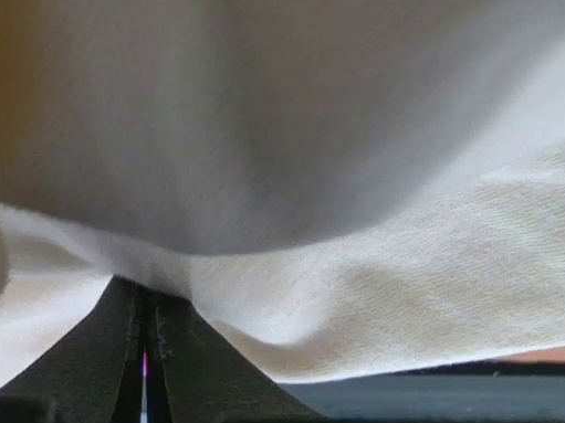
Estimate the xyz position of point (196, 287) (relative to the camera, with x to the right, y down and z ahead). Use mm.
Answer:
(-17, 15, 138)

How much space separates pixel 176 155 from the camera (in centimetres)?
10.5

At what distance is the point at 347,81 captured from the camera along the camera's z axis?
0.315 feet

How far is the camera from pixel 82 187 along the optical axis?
0.108m

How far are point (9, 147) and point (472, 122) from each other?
6.6 centimetres

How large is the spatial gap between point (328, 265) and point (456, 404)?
0.189 metres

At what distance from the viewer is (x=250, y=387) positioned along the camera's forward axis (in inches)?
3.33

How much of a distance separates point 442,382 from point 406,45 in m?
0.220

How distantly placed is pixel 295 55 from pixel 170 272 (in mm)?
51

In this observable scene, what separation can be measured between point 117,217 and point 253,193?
0.022 metres

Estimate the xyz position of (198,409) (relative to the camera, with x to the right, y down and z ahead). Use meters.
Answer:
(-0.009, 0.020, 0.075)

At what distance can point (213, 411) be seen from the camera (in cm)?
7.5

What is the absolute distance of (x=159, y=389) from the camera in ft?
0.270

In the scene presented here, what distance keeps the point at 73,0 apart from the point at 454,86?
0.051m

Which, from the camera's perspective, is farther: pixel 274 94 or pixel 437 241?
pixel 437 241

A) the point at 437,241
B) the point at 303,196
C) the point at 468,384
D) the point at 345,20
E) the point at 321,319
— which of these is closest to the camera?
the point at 345,20

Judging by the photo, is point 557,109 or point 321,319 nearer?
point 557,109

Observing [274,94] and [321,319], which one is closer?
[274,94]

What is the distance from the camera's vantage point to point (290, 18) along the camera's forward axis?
0.292ft

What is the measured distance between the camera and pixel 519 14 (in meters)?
0.092

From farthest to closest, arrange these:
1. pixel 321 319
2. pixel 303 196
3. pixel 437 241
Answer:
pixel 321 319, pixel 437 241, pixel 303 196

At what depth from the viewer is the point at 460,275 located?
146mm

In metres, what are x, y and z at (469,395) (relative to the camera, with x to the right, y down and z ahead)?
(0.071, 0.072, 0.302)
